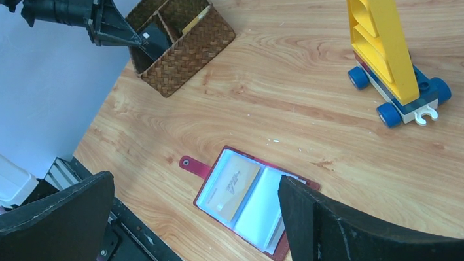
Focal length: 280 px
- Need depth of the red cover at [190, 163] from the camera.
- around 451 mm
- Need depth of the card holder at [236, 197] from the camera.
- around 380 mm
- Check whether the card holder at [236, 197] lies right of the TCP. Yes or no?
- yes
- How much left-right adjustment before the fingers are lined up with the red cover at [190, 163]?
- 19 mm left
